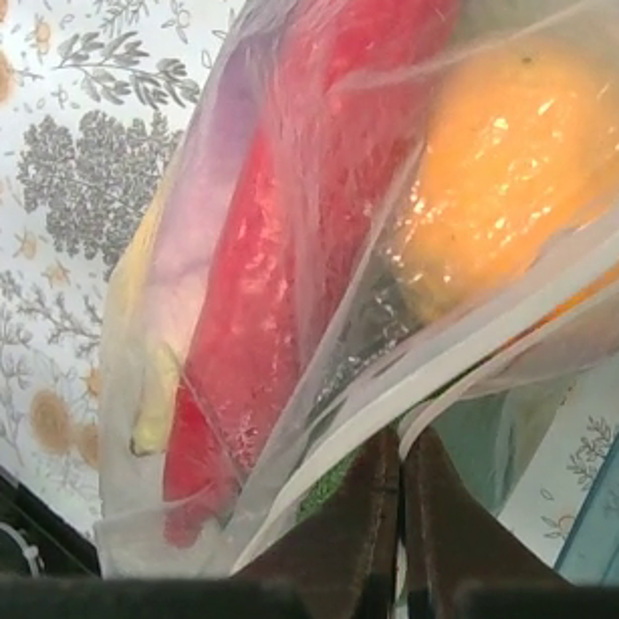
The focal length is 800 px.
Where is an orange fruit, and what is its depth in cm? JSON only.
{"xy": [539, 136], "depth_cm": 15.2}
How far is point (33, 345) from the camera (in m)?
0.473
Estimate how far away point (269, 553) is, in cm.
8.7
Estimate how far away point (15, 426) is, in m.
0.496
